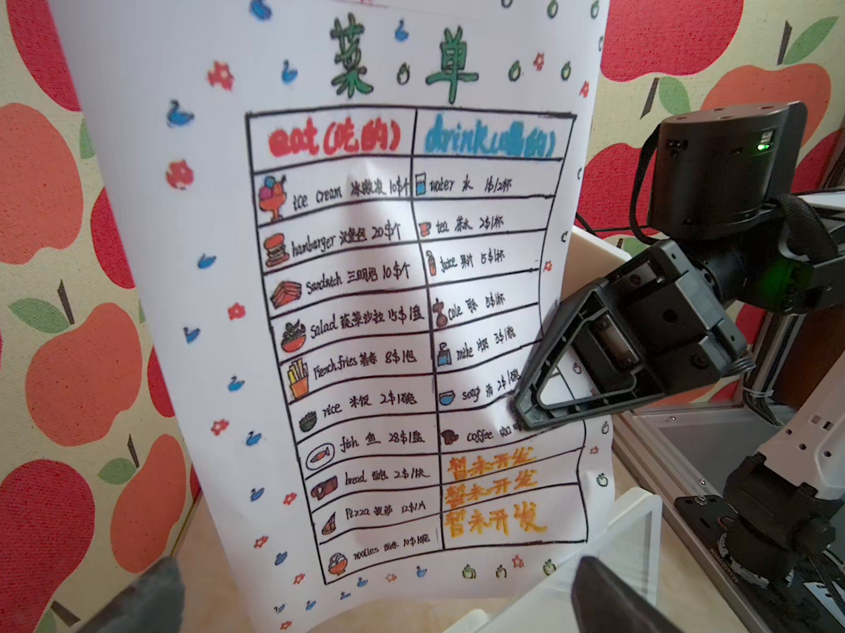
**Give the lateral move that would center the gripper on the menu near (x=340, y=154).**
Left 0.013m

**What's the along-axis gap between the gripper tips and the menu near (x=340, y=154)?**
~0.090m

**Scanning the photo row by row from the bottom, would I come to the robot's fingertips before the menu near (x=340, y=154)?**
Yes

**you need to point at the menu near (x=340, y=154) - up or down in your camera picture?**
Up

